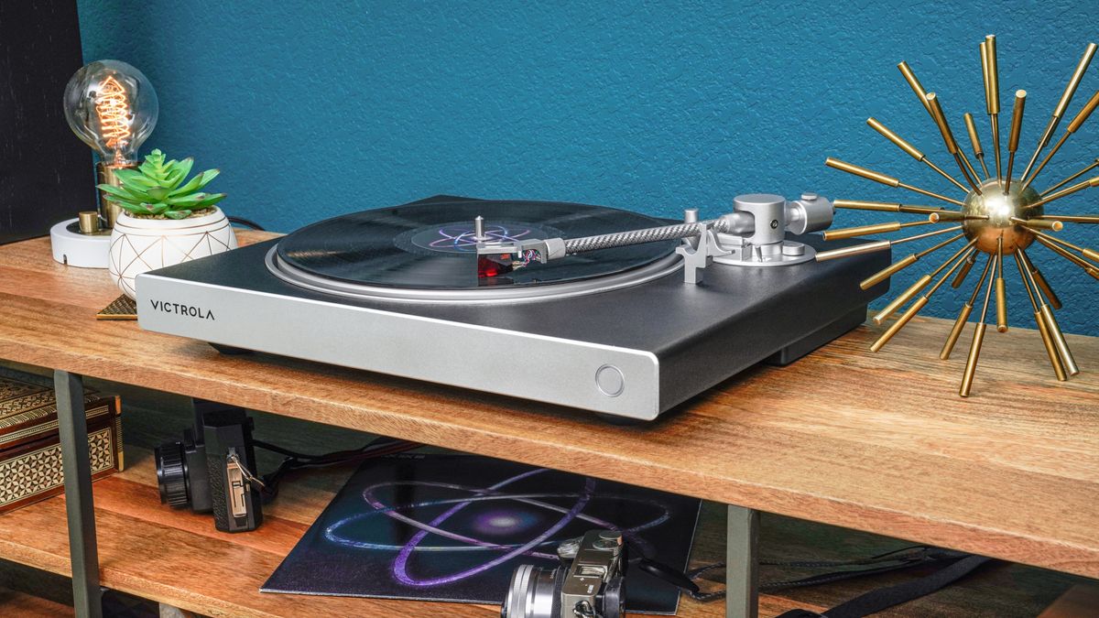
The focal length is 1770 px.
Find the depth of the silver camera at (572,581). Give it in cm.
114.1 centimetres
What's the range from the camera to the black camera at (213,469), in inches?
54.5 inches
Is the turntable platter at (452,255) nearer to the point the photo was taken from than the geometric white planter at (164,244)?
yes
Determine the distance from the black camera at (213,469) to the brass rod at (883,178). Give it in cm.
56.2 centimetres
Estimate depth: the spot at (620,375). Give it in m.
1.072 metres
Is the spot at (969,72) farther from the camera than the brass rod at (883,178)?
yes
